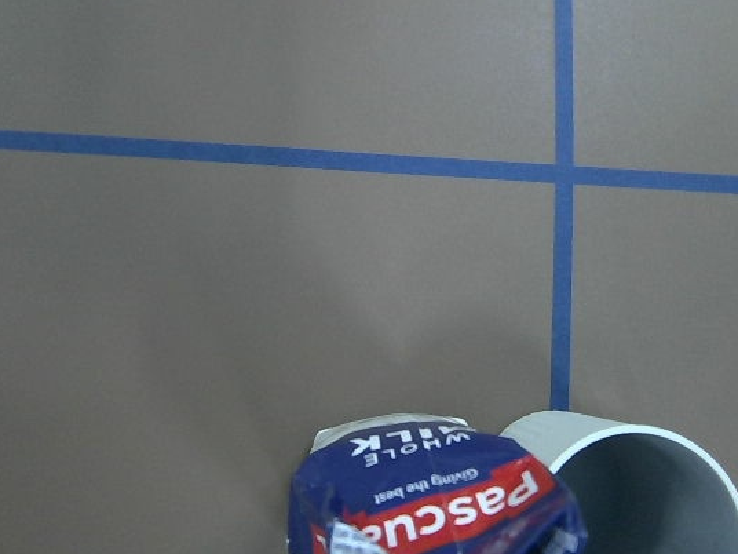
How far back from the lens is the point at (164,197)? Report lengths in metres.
Depth: 0.333 metres.
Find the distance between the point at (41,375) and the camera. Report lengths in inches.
I'd say 12.7 inches.
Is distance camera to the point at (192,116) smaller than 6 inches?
no
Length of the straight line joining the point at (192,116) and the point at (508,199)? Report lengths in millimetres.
That's roughly 171 millimetres.
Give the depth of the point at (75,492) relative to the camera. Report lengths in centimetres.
Approximately 31.6 centimetres.
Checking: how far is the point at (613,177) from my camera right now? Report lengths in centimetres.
Roughly 34.0 centimetres.
